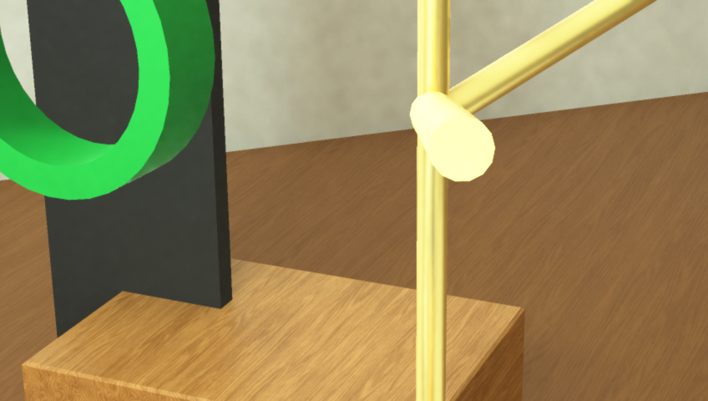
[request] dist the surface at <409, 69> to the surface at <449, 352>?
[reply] My estimate is 1.65 metres.
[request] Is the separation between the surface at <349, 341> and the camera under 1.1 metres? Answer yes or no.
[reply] No.
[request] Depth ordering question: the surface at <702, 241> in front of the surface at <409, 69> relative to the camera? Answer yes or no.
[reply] Yes.
